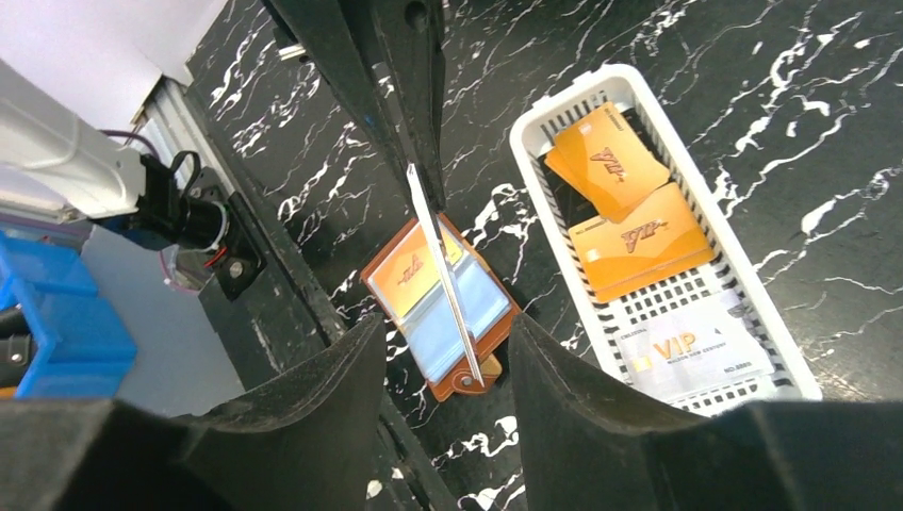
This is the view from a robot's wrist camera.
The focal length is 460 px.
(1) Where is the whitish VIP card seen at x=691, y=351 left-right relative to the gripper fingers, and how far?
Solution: 166 millimeters right
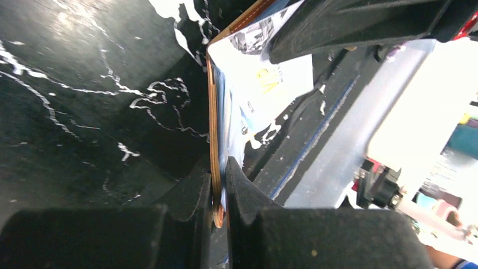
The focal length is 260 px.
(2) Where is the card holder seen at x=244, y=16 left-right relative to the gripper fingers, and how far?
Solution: 15 millimeters right
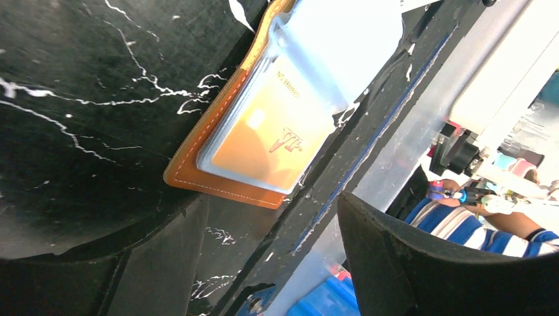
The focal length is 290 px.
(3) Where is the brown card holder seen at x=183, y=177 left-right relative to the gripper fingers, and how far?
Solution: 36 millimeters left
